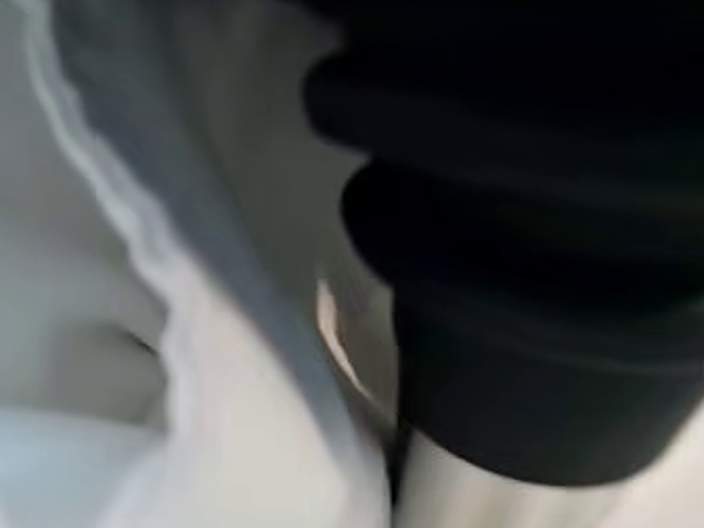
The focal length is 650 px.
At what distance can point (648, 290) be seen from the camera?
3.23 inches

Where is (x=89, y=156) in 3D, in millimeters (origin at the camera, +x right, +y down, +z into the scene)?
(-44, -18, 110)

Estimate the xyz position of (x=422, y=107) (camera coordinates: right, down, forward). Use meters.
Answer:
(0.007, -0.016, 0.077)

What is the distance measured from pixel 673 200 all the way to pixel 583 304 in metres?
0.016

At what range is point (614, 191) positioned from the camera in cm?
7.2

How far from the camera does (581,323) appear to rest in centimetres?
8.3

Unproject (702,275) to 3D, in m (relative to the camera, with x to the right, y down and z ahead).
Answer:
(0.039, 0.002, 0.082)

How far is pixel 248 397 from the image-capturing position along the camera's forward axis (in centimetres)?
10.3

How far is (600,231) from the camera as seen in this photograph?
7.9 centimetres

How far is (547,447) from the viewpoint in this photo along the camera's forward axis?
10.1cm

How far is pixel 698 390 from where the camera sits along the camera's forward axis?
3.81 inches

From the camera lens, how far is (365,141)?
0.083 meters

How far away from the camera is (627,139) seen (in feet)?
0.229
